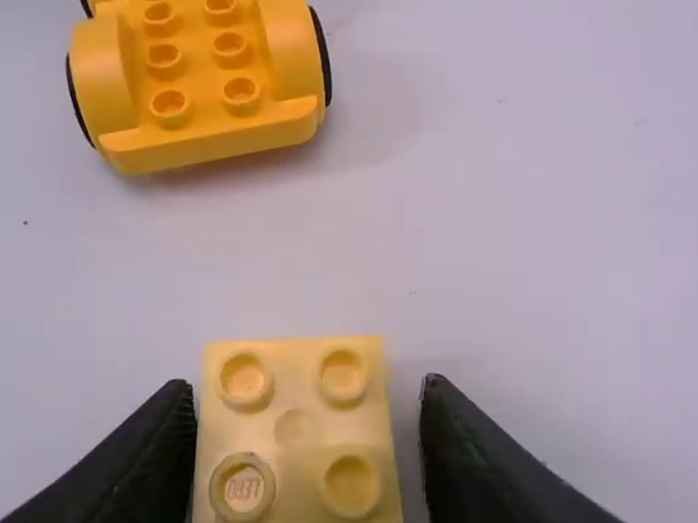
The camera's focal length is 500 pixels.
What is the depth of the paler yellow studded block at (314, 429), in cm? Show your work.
Physical size: about 3.1 cm
Edge pixels: (199, 429), (389, 429)
Size in the image = 389 - 199 = 190 px
Depth = focal length * physical size / size in the image = 500 * 3.1 / 190 = 8.2 cm
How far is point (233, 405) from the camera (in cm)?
8.2
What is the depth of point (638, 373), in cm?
10.4
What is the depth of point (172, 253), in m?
0.12
